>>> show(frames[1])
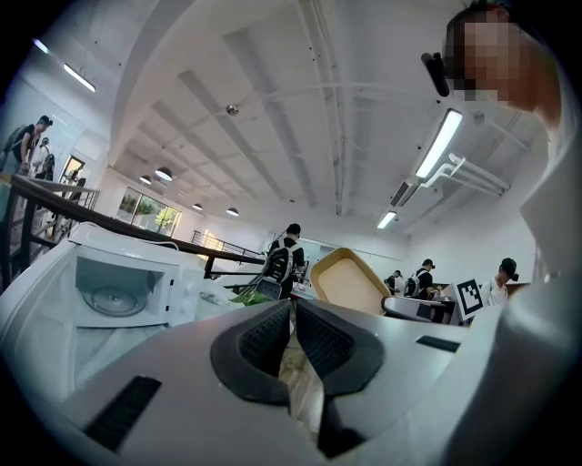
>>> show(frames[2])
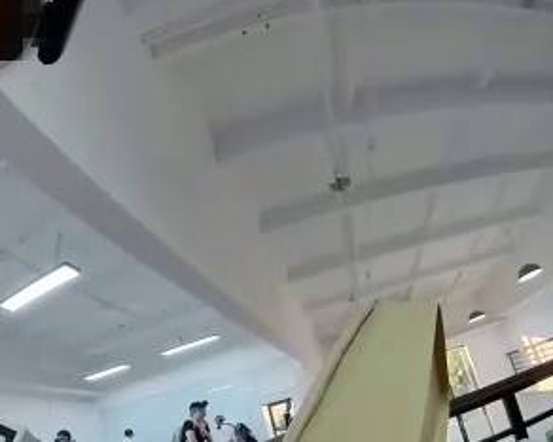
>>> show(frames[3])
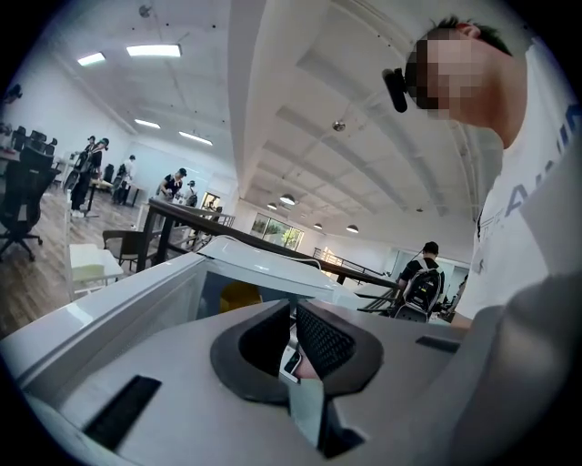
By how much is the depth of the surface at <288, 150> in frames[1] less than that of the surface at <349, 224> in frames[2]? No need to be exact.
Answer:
1.4 m
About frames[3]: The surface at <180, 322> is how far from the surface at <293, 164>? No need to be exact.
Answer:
approx. 5.1 m
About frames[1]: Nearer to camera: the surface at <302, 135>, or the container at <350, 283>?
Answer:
the container at <350, 283>
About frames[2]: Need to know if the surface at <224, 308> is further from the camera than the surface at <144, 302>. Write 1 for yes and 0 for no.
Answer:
0
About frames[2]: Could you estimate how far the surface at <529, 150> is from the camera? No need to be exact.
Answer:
approx. 3.5 m
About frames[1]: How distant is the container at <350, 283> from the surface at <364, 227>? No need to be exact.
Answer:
approx. 5.5 m
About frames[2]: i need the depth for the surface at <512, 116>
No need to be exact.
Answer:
approx. 3.0 m
